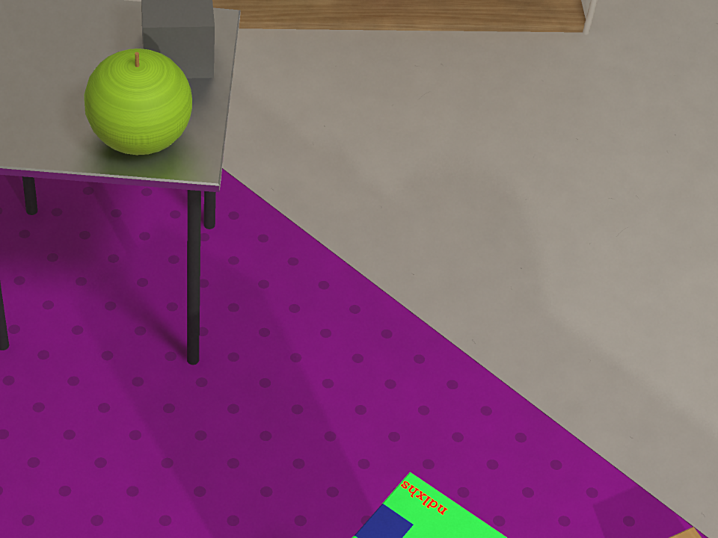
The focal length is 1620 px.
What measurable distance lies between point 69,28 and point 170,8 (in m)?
0.086

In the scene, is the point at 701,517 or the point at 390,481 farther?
the point at 701,517

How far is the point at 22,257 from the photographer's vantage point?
1217 millimetres

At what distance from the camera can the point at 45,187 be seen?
49.69 inches

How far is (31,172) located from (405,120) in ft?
4.370

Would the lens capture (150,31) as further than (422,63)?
No

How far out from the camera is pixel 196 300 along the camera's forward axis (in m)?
1.110

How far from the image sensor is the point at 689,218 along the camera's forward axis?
7.281 ft

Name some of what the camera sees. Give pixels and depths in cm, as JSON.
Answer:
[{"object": "block", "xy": [181, 33], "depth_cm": 102.5}]

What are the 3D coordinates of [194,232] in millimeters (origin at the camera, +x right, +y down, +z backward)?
(-107, -24, -1053)

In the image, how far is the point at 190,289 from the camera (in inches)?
43.32

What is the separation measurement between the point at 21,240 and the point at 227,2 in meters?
1.231

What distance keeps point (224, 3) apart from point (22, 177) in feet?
3.860

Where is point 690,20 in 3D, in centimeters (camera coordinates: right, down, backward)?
(50.8, -38.1, -248.0)

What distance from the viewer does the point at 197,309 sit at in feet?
3.670

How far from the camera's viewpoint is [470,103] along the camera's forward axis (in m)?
2.325

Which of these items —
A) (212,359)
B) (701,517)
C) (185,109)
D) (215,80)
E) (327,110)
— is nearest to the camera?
(185,109)

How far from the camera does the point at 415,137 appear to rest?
7.459 ft
